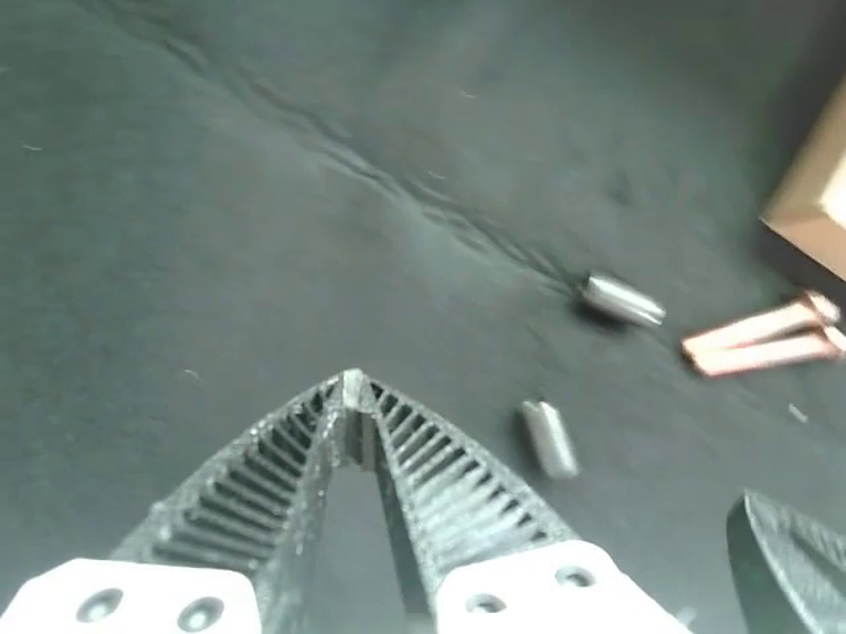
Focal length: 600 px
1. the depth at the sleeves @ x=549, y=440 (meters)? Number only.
0.269
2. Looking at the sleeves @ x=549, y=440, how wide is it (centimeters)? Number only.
1.6
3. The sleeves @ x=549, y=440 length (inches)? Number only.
1.4
